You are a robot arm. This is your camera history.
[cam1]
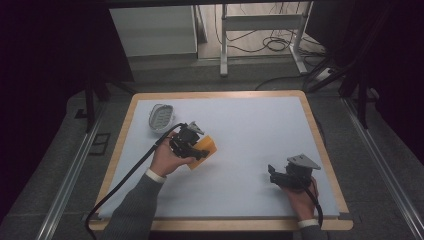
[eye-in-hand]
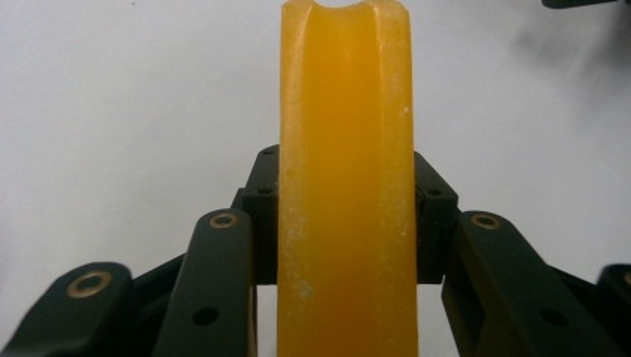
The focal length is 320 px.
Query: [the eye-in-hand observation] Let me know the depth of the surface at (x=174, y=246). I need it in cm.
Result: Somewhere near 18.7 cm.
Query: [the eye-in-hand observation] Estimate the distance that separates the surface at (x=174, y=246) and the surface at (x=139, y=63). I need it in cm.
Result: About 12.8 cm.
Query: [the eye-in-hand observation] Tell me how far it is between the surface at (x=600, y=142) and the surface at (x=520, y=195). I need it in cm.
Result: They're about 7.7 cm apart.
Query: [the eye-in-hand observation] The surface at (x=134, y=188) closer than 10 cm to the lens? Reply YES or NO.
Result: NO
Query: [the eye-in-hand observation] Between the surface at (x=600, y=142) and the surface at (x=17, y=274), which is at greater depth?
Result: That would be the surface at (x=600, y=142).
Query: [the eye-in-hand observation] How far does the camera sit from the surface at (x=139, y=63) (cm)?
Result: I'd say 21.8 cm.
